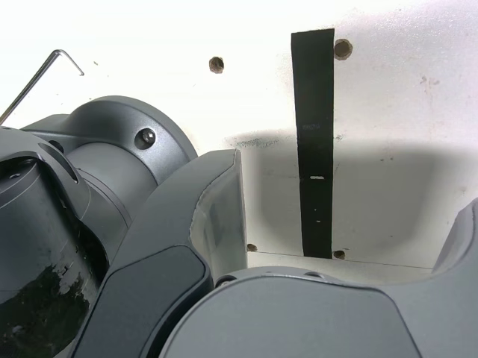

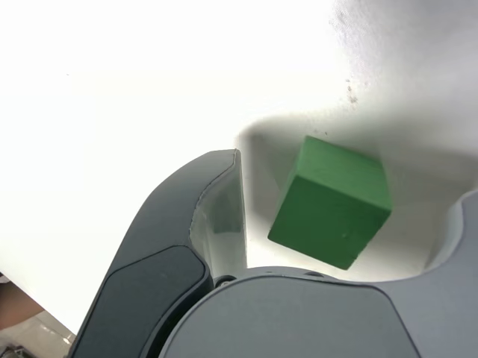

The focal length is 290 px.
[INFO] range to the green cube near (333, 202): 11.7 centimeters
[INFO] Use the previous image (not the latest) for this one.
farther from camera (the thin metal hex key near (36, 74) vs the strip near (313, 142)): The thin metal hex key
